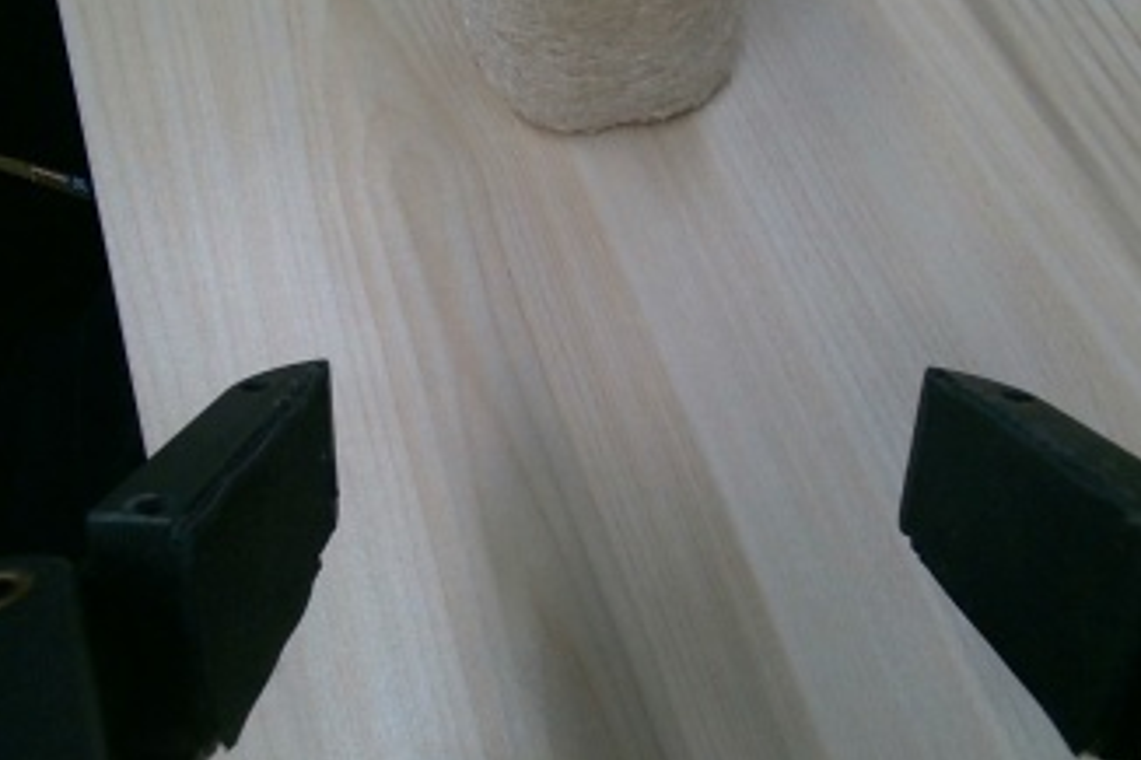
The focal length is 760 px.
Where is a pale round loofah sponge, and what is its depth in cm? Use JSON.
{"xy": [600, 5], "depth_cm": 13.7}
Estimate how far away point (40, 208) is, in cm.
30.9
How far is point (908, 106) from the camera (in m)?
0.168
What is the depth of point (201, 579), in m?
0.064
